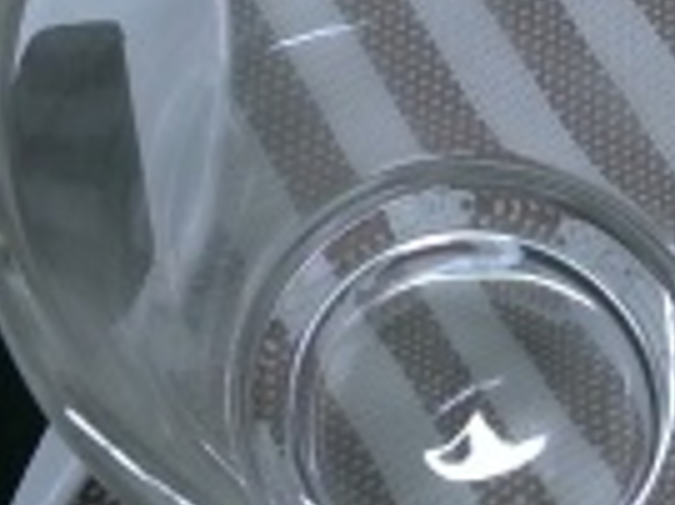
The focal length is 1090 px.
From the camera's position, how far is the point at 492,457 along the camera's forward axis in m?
0.153

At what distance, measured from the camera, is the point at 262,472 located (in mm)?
151

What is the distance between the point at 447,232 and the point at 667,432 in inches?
1.64

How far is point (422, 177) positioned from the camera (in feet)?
0.500

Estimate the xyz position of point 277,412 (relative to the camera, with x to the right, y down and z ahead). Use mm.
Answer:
(-8, 22, 155)

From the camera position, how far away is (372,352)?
0.525 feet

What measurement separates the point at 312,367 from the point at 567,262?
4.0 centimetres

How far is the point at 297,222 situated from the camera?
0.501 ft

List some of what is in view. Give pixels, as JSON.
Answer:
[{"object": "clear drinking glass", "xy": [492, 407]}]

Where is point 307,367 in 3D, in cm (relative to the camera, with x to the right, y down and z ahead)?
(-0.4, 1.6, 15.9)

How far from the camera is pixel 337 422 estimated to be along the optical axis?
0.156m

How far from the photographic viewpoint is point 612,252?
154mm

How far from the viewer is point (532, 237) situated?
0.157m
